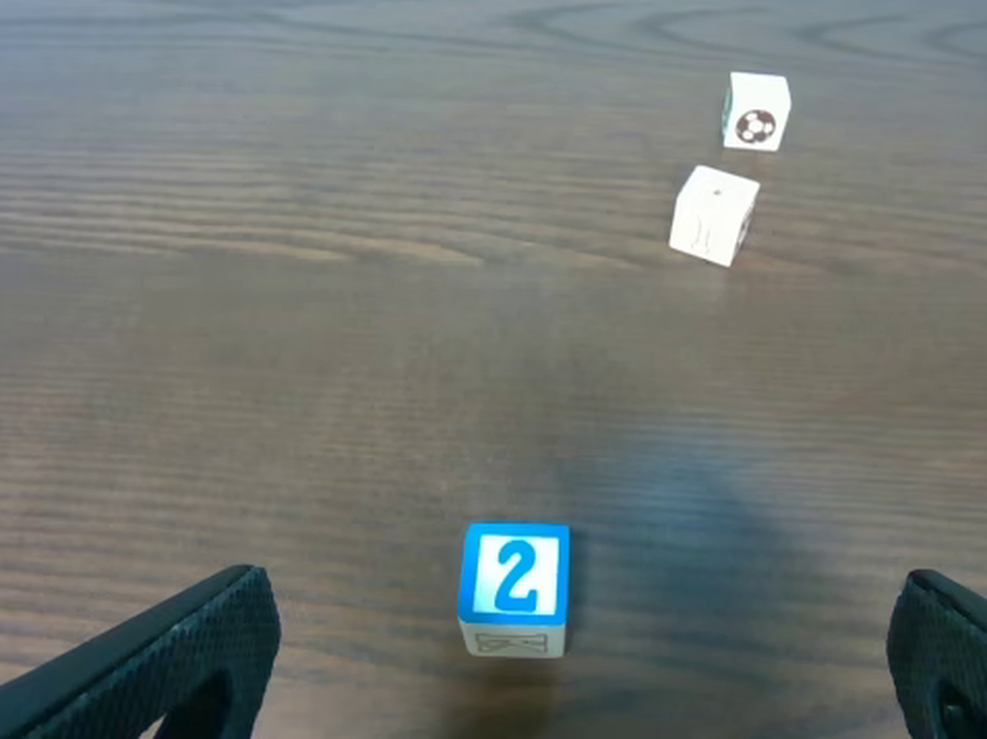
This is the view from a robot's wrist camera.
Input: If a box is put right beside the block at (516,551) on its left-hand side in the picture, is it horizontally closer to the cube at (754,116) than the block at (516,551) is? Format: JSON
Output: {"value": "no"}
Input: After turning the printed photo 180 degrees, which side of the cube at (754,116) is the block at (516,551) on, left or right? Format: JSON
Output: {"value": "right"}
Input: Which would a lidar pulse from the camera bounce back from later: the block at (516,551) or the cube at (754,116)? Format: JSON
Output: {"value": "the cube"}
